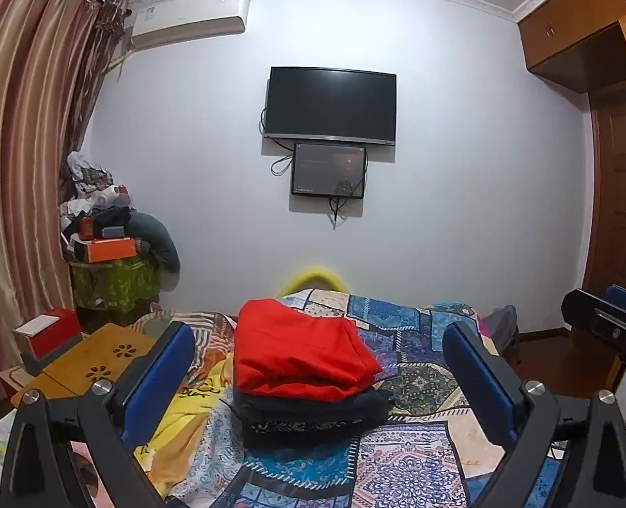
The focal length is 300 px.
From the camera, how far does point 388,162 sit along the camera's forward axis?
5.136ft

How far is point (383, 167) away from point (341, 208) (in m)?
0.33

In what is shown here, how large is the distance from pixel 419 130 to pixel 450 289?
98.0 cm

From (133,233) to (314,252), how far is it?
3.288ft

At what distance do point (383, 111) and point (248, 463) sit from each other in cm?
161.5

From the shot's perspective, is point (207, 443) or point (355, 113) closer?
point (207, 443)

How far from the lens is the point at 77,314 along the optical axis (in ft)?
4.20

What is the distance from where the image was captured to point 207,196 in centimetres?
161.5

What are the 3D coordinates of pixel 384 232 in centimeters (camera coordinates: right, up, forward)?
(40.4, 11.8, 164.7)

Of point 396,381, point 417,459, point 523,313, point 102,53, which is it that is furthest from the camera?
point 523,313

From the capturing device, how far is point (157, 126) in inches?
60.14

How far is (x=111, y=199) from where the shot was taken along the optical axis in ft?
4.31

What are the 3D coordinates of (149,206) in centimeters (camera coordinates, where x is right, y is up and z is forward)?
(-100.7, 28.3, 162.1)

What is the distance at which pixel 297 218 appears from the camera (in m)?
1.64

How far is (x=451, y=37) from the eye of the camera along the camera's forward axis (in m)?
1.39

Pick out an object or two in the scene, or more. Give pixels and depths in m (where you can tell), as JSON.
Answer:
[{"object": "low wooden table", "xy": [91, 364], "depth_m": 0.620}, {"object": "cluttered stand", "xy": [110, 267], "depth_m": 1.234}, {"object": "wall television", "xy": [333, 105], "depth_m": 1.448}, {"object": "folded red garment", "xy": [304, 356], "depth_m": 0.440}, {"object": "yellow cloth", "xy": [183, 412], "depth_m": 0.470}, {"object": "wardrobe", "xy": [623, 170]}]

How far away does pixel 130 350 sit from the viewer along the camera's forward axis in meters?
0.74

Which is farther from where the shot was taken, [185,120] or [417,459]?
[185,120]
